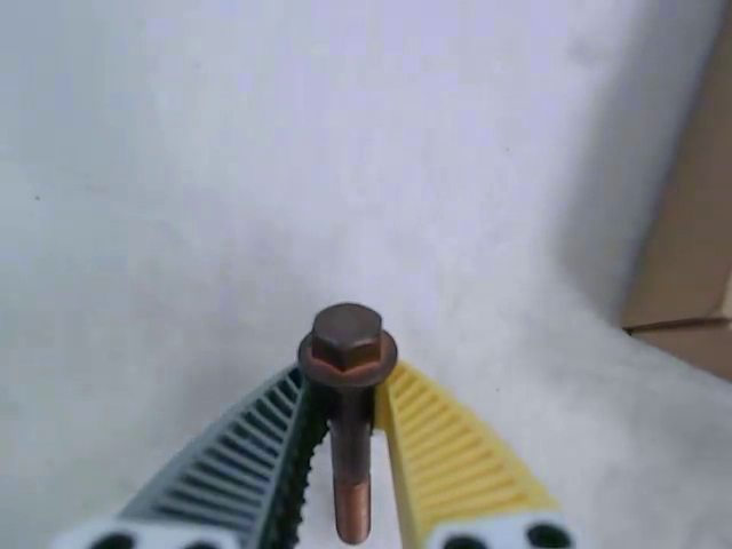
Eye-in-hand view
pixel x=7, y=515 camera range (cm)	14.4
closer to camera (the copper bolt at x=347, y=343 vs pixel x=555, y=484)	copper bolt at x=347, y=343
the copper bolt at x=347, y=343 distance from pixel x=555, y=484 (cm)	9.2
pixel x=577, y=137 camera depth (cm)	18.0
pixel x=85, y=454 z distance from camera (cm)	14.8
